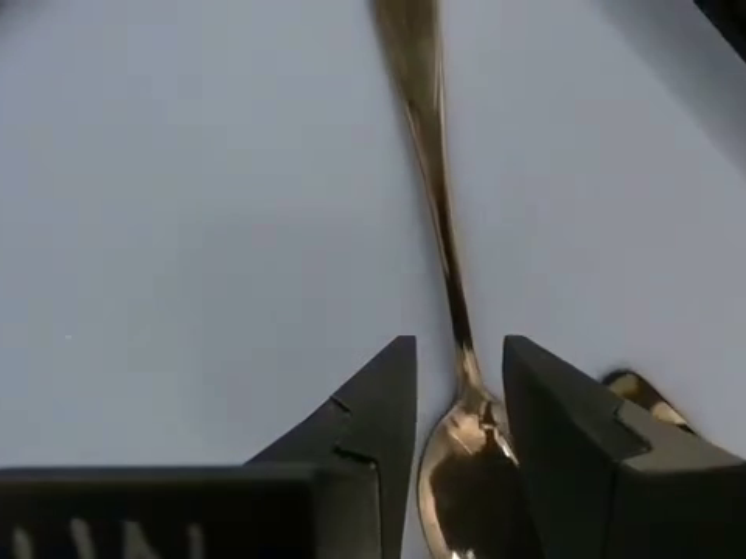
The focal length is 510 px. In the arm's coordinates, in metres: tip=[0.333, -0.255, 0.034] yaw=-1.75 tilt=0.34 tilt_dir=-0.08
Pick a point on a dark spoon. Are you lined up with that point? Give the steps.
Dark spoon: at (443, 233)
Where the gripper would land: (465, 341)
Offset right in the image ≈ -0.006 m
Offset up in the image ≈ 0.031 m
Image right, in the arm's axes = (cos(yaw), sin(yaw)) = (cos(-1.75), sin(-1.75)) = (-0.178, -0.984)
Image up, in the arm's axes = (-sin(yaw), cos(yaw)) = (0.984, -0.178)
Move = offset right × image right + offset up × image up = -0.006 × (-0.178, -0.984) + 0.031 × (0.984, -0.178) = (0.032, 0.000) m
Target = tip + move = (0.333, -0.255) + (0.032, 0.000) = (0.365, -0.255) m
Distance to move = √(0.032² + 0.000²) = 0.032 m
Lined up (within 0.02 m)? 0.032 ≥ 0.02, so no
